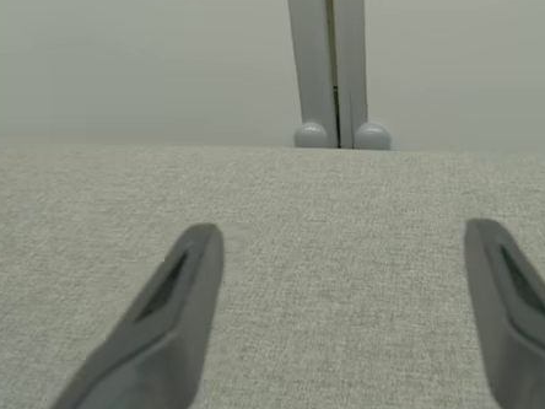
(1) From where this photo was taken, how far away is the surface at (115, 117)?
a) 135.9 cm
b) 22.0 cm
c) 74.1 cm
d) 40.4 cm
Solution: c
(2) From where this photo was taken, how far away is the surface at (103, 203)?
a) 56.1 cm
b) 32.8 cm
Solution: b
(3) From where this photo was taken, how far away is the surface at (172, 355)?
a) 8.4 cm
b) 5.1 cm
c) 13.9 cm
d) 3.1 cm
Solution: a
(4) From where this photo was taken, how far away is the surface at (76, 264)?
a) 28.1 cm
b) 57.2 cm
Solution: a
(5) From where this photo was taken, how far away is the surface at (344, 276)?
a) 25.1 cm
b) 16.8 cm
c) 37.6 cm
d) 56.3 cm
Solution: a
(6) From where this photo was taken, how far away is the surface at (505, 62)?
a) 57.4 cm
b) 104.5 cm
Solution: a
